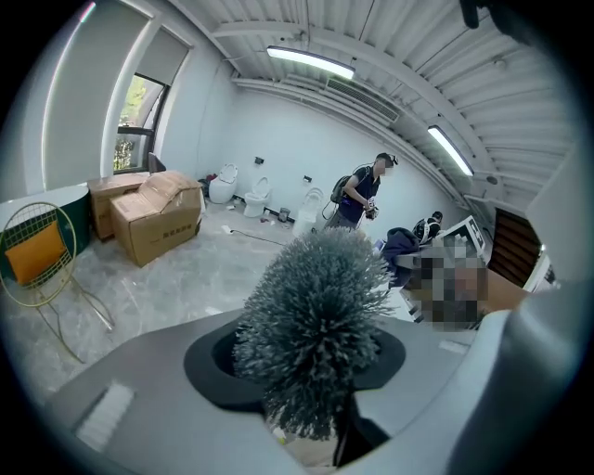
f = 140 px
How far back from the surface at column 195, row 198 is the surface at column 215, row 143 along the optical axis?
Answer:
1.21 metres, approximately.
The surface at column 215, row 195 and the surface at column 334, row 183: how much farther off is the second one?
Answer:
Roughly 0.37 metres.
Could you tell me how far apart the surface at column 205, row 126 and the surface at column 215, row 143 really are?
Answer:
Around 0.49 metres, point to point.
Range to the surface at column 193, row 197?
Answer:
1.19 metres, roughly.
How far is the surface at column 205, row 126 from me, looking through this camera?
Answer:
Roughly 1.94 metres.
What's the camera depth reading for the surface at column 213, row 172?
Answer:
2.79 metres or so.
